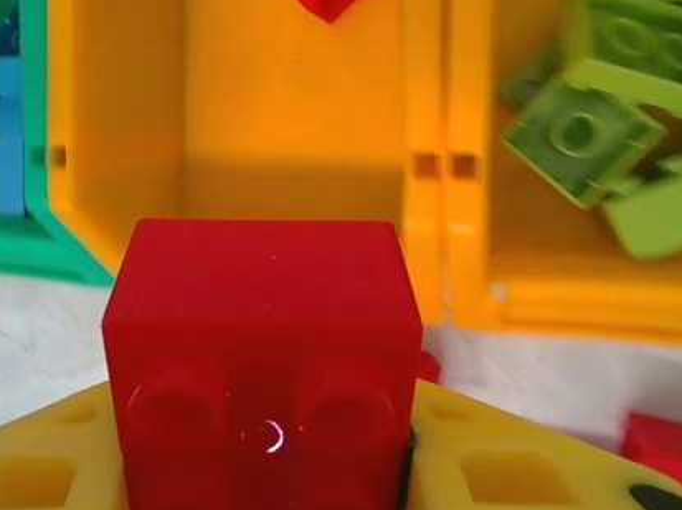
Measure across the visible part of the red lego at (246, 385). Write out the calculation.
Physical size ≈ 3.2 cm
Edge pixels: (111, 383), (414, 389)
Size in the image = √((414 - 111)² + (389 - 383)²) = 303 px
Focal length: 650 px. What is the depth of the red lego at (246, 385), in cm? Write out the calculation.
Depth = focal length × physical size / size in the image = 650 × 3.2 / 303 = 6.9 cm
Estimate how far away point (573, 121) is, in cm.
19.3
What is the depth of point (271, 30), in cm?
25.5
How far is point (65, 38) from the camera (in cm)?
19.9
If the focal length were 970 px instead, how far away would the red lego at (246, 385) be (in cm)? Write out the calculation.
Depth = focal length × physical size / size in the image = 970 × 3.2 / 303 = 10.2 cm
